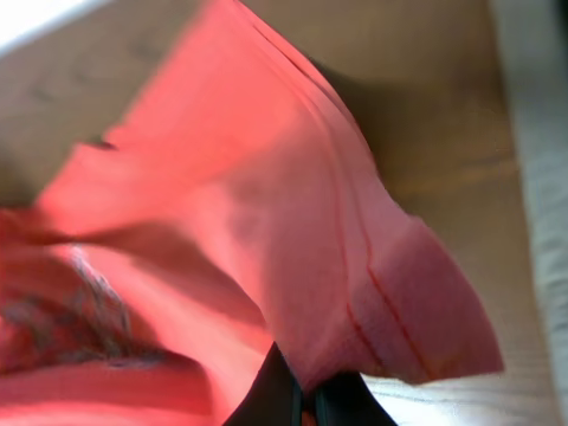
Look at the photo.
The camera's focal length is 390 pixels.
The range from the camera to pixel (x=502, y=165) is 29 cm.
From the viewpoint of this photo, pixel (x=501, y=303) is 29 cm away.
In this photo, of pixel (x=40, y=208) and pixel (x=176, y=168), the more distant one is pixel (x=40, y=208).
Of pixel (x=141, y=157) and pixel (x=376, y=65), the one sitting further away is pixel (x=141, y=157).
The depth of pixel (x=520, y=59) is 29 cm.
The distance of pixel (x=40, y=208) from pixel (x=141, y=157) is about 18 cm.
The distance of pixel (x=376, y=65) from pixel (x=502, y=165) is about 14 cm.
